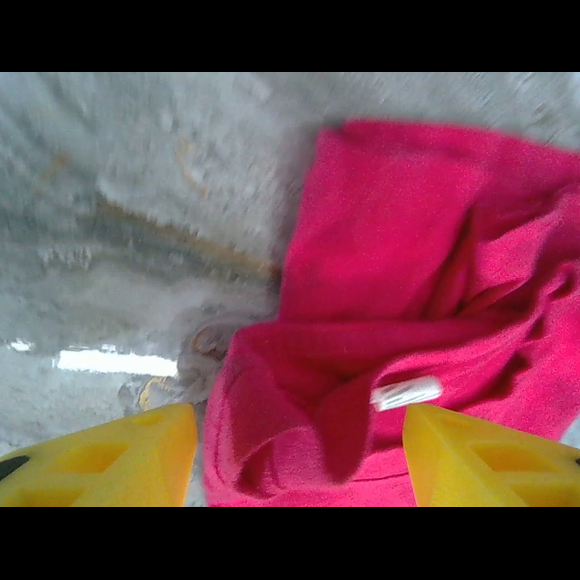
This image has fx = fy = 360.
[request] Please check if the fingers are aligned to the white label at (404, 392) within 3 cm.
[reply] no
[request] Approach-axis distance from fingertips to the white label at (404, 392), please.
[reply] ~3.6 cm
